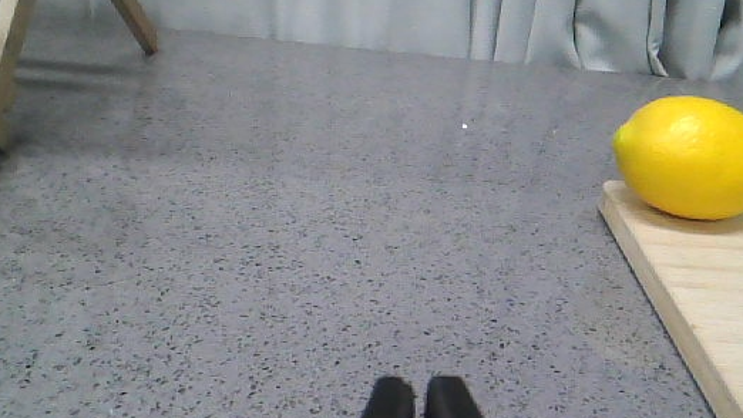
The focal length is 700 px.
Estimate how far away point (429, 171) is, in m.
0.46
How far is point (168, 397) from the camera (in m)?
0.26
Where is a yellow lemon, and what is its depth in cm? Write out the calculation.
Position in the image: (695, 157)
Edge pixels: (695, 97), (695, 219)
Size in the image = 219 − 97 = 122 px
Real size ≈ 6.4 cm
Distance = focal length × real size ÷ size in the image = 700 × 6.4 ÷ 122 = 36.7 cm
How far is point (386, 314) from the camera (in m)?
0.32
